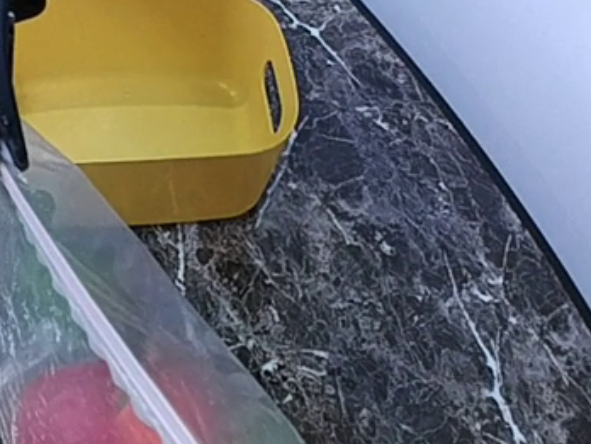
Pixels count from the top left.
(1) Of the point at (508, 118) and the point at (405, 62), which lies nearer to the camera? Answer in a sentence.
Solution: Between the point at (508, 118) and the point at (405, 62), the one closer to the camera is the point at (508, 118).
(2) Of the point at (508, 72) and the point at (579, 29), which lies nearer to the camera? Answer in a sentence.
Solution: Between the point at (508, 72) and the point at (579, 29), the one closer to the camera is the point at (579, 29).
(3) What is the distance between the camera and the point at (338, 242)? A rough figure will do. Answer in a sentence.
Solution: From the lens, the point at (338, 242) is about 21 in away.
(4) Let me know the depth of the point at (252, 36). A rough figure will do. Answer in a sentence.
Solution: In camera coordinates, the point at (252, 36) has a depth of 22 in.
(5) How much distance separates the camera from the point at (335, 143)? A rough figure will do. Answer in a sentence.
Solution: Seen from the camera, the point at (335, 143) lies at a depth of 24 in.
